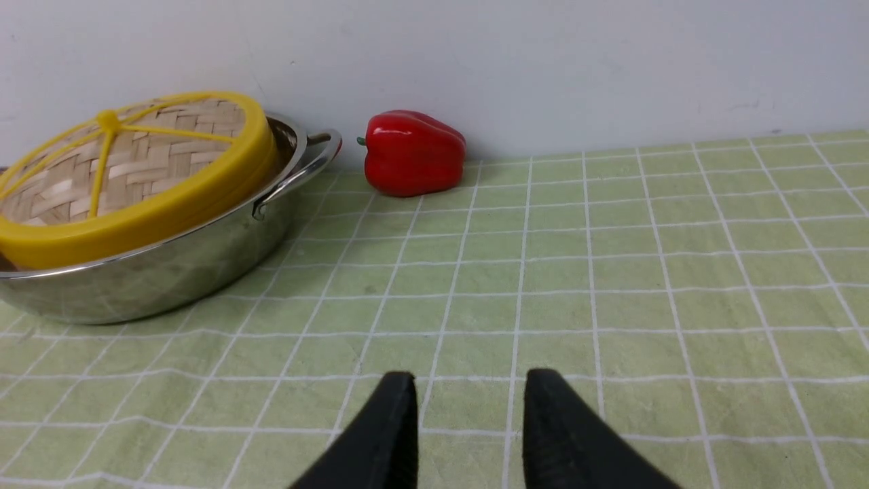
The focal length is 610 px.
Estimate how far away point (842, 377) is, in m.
0.31
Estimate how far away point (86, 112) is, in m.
0.60
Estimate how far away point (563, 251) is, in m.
0.43
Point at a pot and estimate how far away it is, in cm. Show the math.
Location: (125, 287)
Edge pixels: (38, 314), (339, 149)
Size in pixels = sqrt((339 - 38)**2 + (314 - 149)**2) = 343 px
True size ~ 23.0 cm
Depth = focal length * true size / size in pixels = 610 * 23.0 / 343 = 40.9 cm
